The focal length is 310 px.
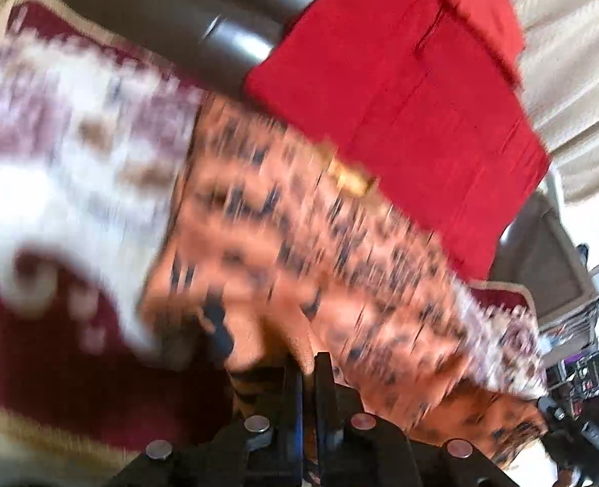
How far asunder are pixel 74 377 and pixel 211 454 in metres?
0.142

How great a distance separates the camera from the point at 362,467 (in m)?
0.062

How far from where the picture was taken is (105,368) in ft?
0.506

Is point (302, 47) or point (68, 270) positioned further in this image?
point (302, 47)

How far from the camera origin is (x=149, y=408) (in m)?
0.162

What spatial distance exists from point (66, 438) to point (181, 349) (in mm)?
104

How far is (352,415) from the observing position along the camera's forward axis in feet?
0.255

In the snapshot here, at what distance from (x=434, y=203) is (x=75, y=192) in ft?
2.342

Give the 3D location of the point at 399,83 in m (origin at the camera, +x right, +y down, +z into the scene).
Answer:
(0.206, -0.341, 0.572)

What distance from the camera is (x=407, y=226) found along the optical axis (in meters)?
0.531

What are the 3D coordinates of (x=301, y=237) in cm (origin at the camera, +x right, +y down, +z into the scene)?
(0.2, -0.5, 28.4)

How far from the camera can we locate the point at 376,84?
1.817ft

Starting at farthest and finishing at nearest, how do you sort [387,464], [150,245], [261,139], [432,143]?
1. [432,143]
2. [261,139]
3. [150,245]
4. [387,464]

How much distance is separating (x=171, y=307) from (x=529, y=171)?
3.528 feet

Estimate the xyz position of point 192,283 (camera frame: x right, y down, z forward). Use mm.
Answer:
(-71, 26, 198)

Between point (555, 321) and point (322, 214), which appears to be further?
point (555, 321)

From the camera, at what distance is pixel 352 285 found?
0.312m

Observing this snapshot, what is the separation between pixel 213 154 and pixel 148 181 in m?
0.067

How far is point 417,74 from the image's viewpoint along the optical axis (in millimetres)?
579

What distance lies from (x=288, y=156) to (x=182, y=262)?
204 millimetres

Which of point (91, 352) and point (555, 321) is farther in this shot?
point (555, 321)

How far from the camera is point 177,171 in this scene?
10.94 inches

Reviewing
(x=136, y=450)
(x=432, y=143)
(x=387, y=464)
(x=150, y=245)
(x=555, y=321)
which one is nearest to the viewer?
(x=387, y=464)
